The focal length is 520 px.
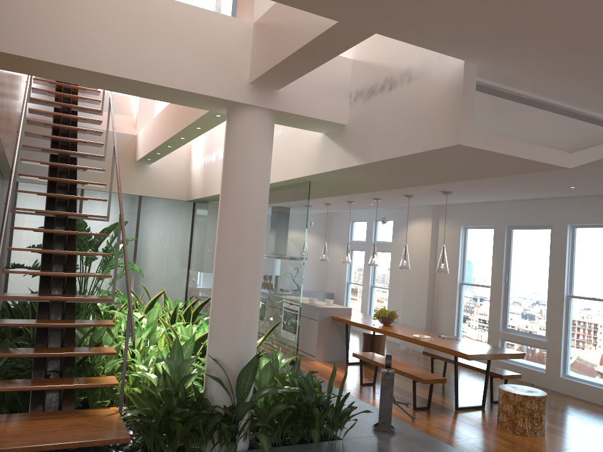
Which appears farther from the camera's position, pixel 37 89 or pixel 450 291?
pixel 450 291

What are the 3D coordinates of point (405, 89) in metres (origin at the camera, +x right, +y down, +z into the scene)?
(0.62, -0.82, 3.14)

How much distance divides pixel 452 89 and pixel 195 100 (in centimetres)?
160

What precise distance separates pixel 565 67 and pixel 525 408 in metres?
3.74

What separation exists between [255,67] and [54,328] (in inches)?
90.0

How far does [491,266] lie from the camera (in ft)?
27.8

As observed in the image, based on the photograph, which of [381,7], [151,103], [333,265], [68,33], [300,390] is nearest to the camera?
[381,7]

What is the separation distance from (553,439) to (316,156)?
3.71m

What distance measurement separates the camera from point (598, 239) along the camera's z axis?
7.05m

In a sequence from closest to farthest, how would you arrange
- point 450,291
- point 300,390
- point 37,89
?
point 300,390 < point 37,89 < point 450,291

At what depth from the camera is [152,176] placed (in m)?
7.29

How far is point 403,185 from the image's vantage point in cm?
432

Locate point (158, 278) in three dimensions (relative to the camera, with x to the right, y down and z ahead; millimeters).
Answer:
(-2024, 738, 7400)

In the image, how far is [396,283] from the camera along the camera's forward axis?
10628mm

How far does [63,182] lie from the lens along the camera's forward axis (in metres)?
4.99

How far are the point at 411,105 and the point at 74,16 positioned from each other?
77.5 inches

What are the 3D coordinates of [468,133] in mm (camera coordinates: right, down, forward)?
(869, -483, 2720)

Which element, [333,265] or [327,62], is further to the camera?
[333,265]

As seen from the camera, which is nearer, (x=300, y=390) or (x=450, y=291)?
(x=300, y=390)

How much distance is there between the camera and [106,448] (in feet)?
10.7

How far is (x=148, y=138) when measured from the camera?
6362 millimetres

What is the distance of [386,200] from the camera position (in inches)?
306

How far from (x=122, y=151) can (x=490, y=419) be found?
5.65 meters
